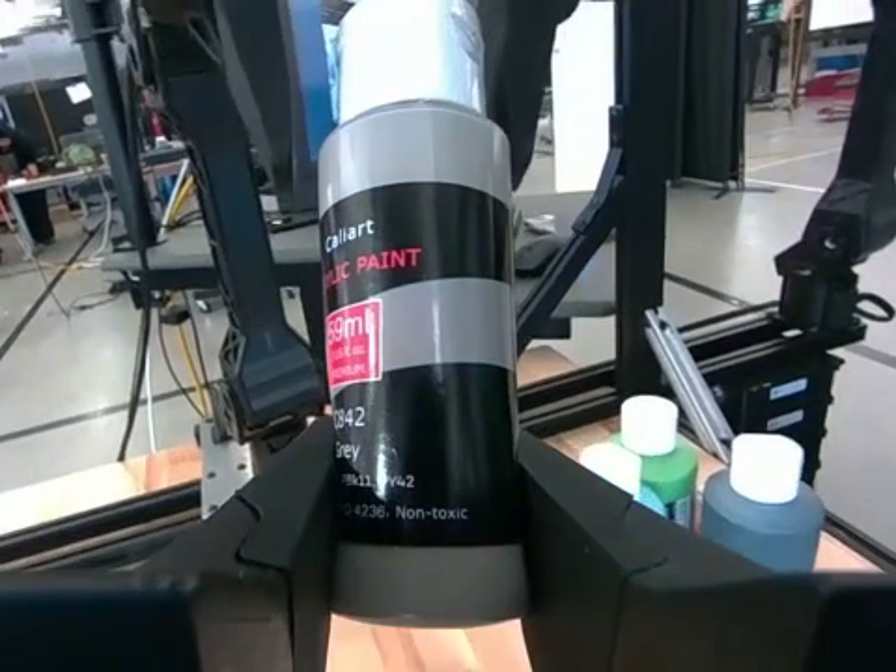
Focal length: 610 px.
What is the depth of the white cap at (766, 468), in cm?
28.3
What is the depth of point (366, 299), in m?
0.09
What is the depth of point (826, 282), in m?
0.64
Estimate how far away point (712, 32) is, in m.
3.53
